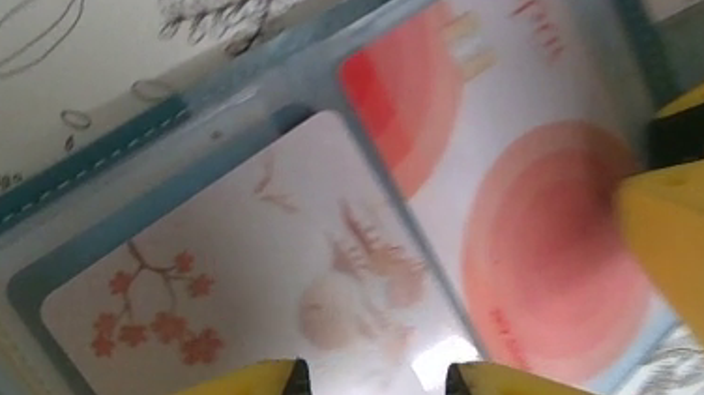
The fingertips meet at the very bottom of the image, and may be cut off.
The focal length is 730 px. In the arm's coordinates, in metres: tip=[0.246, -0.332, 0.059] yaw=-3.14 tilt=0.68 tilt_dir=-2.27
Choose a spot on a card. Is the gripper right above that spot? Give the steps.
Card: at (484, 102)
Where the gripper would land: (294, 342)
Gap right in the image ≈ 0.040 m
Gap up in the image ≈ 0.042 m
Image right, in the arm's axes = (cos(yaw), sin(yaw)) = (cos(-3.14), sin(-3.14)) = (-1.000, -0.002)
Image up, in the arm's axes = (-sin(yaw), cos(yaw)) = (0.002, -1.000)
Move = gap right × image right + gap up × image up = 0.040 × (-1.000, -0.002) + 0.042 × (0.002, -1.000) = (-0.040, -0.042) m
Goal = tip + move = (0.246, -0.332) + (-0.040, -0.042) = (0.206, -0.374) m
Length of the move = √((-0.040)² + (-0.042)²) = 0.058 m
Lined up (within 0.02 m)? 0.058 ≥ 0.02, so no
